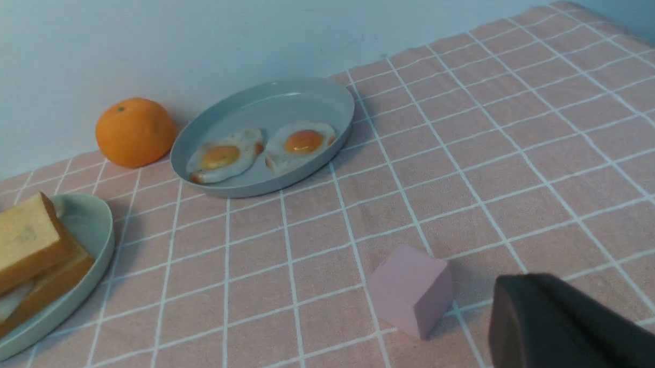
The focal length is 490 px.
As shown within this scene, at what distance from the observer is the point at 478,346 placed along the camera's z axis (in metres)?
0.258

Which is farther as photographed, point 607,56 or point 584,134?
point 607,56

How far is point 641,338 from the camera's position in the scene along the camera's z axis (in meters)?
0.081

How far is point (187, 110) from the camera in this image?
1.839ft

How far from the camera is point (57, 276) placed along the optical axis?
0.376 m

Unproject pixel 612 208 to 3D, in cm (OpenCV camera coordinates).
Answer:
(18.1, 1.6, 30.9)

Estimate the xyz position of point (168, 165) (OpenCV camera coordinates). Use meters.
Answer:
(-0.162, -0.018, 0.502)

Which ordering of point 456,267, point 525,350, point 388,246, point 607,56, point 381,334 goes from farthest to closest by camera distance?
point 607,56 → point 388,246 → point 456,267 → point 381,334 → point 525,350

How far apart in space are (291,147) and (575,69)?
10.52 inches

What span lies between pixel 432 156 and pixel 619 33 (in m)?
0.242

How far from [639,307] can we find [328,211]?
21.1cm

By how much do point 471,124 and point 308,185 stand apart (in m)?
0.151

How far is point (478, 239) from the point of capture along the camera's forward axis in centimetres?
31.8

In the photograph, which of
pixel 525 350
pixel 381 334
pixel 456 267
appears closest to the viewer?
pixel 525 350

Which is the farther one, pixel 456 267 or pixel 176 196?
pixel 176 196

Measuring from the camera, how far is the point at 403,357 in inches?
10.46

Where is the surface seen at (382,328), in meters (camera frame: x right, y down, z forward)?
(0.032, 0.085, 0.283)

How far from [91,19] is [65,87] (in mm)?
84

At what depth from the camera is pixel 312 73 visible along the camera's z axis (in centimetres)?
55.4

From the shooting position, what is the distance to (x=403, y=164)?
0.404 metres

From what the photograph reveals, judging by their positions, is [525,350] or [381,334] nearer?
[525,350]

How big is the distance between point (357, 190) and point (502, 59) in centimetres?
22.5

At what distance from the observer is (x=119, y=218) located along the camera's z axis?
1.483 ft
